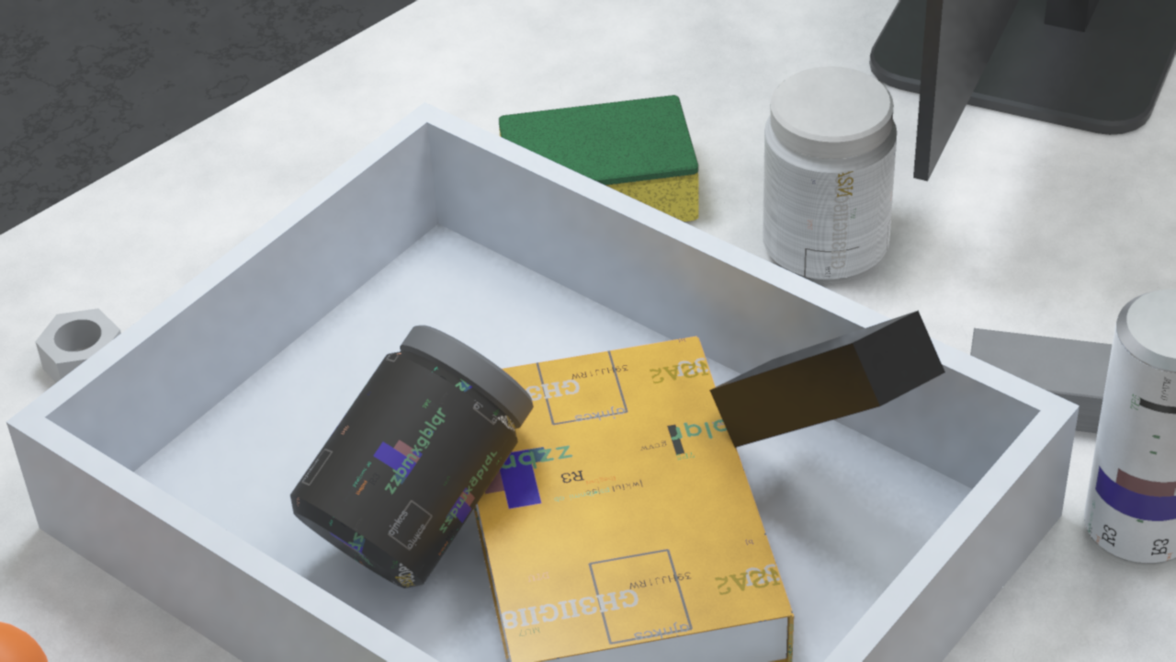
Prompt: Looking at this photo, what's the depth of the jar at (412, 456)?
1. 0.212m 2. 1.004m 3. 0.461m
Response: 2. 1.004m

Prompt: please estimate depth for the block at (829, 380)
1. 1.506m 2. 0.649m 3. 0.989m
Response: 3. 0.989m

Prompt: From the jar at (412, 456), how far is the nut at (73, 338)?
1. 0.067m 2. 0.034m 3. 0.134m 4. 0.269m
Response: 4. 0.269m

